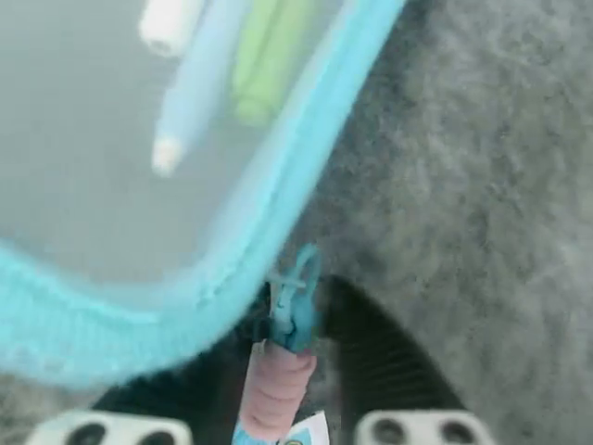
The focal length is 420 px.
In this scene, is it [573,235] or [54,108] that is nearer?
[54,108]

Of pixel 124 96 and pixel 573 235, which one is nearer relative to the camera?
pixel 124 96

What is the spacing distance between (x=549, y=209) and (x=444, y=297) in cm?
5.4

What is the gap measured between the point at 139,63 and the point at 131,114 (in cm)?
1.6

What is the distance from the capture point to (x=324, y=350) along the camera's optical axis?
0.498 feet

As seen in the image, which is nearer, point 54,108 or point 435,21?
point 54,108

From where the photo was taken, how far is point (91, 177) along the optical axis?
13.6cm

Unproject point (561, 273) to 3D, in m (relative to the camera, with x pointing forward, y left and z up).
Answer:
(0.164, -0.100, -0.020)

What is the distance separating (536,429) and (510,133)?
0.116m

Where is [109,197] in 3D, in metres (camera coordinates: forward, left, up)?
(0.138, 0.064, 0.008)

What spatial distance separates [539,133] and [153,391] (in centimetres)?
15.8

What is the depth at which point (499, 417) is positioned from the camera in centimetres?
16.2

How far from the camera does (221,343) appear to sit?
9.9 cm

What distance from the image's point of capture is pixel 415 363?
9.3cm

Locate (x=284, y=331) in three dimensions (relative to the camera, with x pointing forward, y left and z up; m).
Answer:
(0.116, 0.006, -0.030)

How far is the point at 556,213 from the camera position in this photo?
0.533ft

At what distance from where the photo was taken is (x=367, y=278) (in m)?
0.153

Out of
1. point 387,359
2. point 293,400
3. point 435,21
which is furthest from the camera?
point 435,21

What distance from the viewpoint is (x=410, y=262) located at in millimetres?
155

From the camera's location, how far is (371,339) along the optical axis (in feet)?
0.337

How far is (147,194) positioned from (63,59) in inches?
1.92

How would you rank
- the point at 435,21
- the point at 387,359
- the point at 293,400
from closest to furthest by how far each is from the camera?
the point at 387,359, the point at 293,400, the point at 435,21

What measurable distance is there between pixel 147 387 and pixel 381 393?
46 millimetres
